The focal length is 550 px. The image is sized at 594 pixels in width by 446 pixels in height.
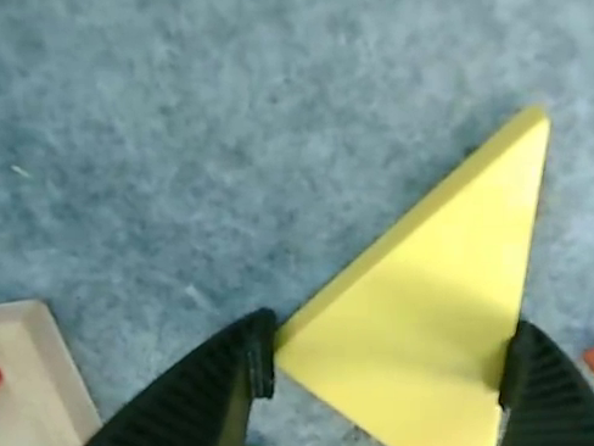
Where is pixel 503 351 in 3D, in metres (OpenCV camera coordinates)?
(0.043, 0.027, 0.112)

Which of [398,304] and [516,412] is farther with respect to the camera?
[398,304]

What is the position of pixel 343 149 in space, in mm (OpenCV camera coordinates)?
(9, -14, 103)

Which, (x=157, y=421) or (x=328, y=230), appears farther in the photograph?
(x=328, y=230)

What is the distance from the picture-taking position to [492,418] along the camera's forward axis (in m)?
0.120

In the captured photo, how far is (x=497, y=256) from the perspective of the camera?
0.103 m

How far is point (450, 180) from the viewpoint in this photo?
102 mm

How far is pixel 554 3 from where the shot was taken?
0.090 m

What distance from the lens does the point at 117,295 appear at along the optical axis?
0.120m

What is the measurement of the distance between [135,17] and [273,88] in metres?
0.026

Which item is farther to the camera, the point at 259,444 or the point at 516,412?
the point at 259,444

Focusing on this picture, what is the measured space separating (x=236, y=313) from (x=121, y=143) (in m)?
0.043

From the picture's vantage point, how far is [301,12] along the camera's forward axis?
0.094 metres

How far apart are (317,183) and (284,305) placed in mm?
29

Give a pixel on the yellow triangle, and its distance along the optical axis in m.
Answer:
(430, 336), 0.112 m

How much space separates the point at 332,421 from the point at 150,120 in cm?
8.1

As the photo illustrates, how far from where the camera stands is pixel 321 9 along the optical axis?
0.305 ft

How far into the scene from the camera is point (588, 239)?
10.8 centimetres
